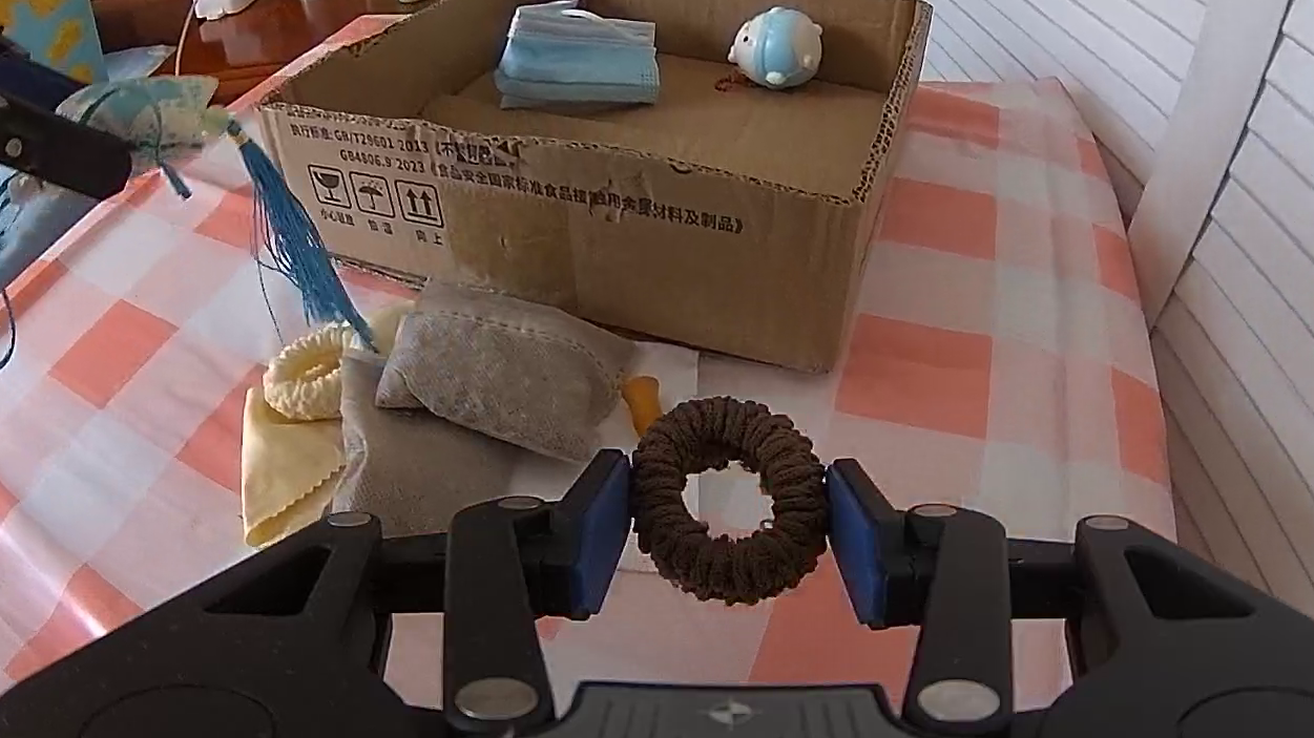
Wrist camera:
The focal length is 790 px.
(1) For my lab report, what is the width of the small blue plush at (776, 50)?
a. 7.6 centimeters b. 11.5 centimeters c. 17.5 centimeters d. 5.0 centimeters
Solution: d
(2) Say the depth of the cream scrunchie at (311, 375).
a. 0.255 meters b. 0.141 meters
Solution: a
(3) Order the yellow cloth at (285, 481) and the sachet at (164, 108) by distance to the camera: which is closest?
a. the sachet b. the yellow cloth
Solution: a
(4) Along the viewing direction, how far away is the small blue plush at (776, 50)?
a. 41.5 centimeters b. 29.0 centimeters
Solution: a
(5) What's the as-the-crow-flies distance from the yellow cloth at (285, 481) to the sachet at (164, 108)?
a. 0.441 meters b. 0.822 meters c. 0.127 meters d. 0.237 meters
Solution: c
